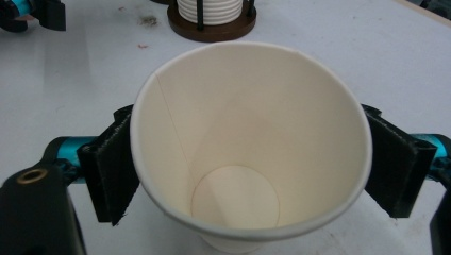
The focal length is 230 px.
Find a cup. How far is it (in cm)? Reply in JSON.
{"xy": [250, 143], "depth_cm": 13.0}
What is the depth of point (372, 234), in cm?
13.2
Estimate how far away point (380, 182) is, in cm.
7.9
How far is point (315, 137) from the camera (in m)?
0.10
